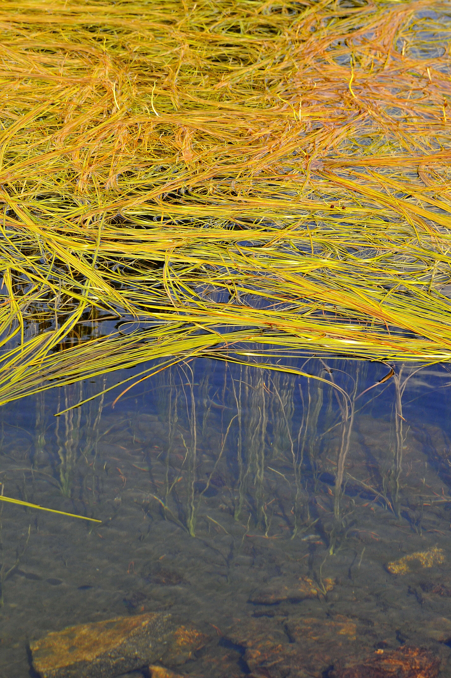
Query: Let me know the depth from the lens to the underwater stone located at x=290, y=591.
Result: 6 feet
